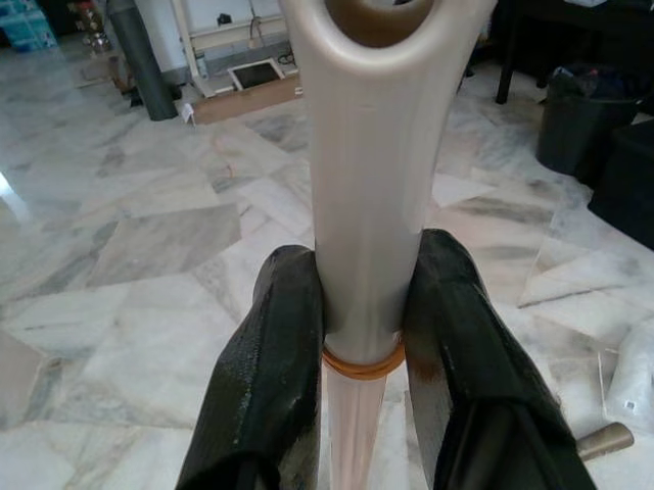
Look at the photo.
Query: Can you tell how far the pale cream plastic broom handle @ (x=373, y=184) is from the camera? Use mm. A rough figure will do.
Result: 65
Query: Can you tell how far the spot at (x=550, y=195) is from the camera? Use mm. A rough figure will do.
Result: 1274
Query: Can you tell how far the spot at (x=402, y=456) is from the camera? Use mm. A rough figure will do.
Result: 758
Query: Can you tell how far the spot at (x=428, y=131) is from the camera? Use mm. A rough figure will do.
Result: 62
Query: Can you tell how far the spot at (x=208, y=261) is from the camera? Use mm. A rough figure will do.
Result: 1163
Query: Can you tell how far the spot at (x=540, y=208) is from the camera? Use mm. A rough figure will do.
Result: 1229
Query: Is the spot at (x=368, y=419) at a shallower depth than the spot at (x=388, y=185)?
Result: no
